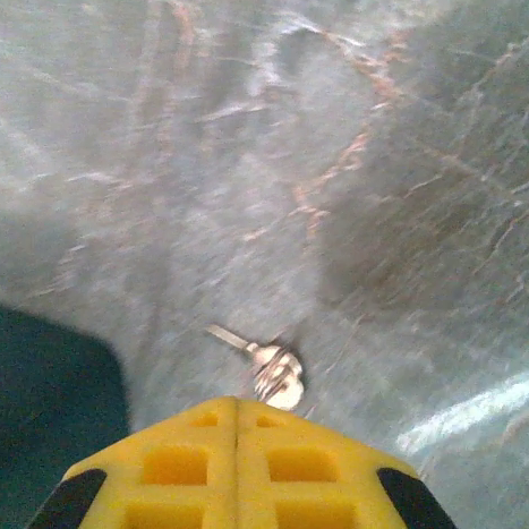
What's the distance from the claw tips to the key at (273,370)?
3.4 centimetres

